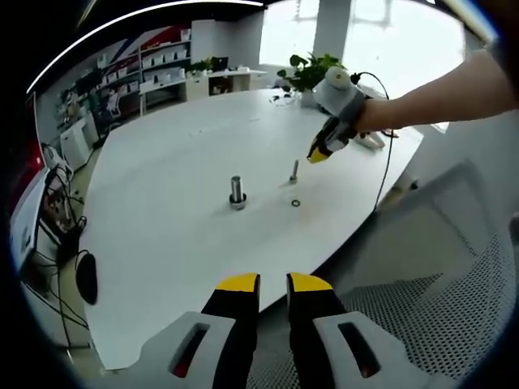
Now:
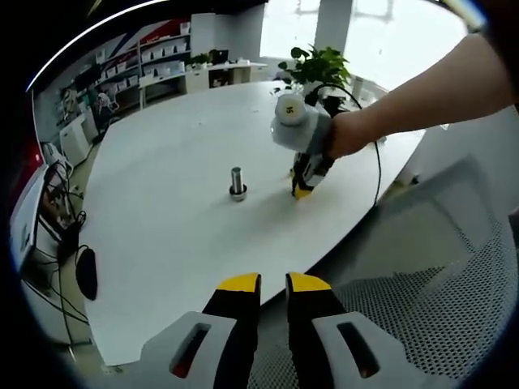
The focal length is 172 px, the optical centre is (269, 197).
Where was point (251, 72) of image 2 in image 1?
[251, 80]
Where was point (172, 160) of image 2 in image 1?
[172, 168]
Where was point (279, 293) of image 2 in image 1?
[279, 300]
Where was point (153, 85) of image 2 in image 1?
[154, 91]
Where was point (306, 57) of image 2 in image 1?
[304, 65]
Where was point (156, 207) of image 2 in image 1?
[157, 214]
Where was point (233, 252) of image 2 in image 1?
[233, 259]
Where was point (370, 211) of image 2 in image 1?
[369, 217]
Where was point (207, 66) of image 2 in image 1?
[207, 73]
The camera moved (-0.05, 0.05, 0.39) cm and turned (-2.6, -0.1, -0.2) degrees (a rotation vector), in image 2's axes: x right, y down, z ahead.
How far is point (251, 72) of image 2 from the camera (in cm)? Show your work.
In image 1: (251, 80)
Lens distortion: too large to triangulate
Estimated depth ≈ 265.0 cm
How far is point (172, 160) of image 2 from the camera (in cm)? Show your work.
In image 1: (172, 168)
Lens distortion: too large to triangulate
Estimated depth ≈ 41.5 cm
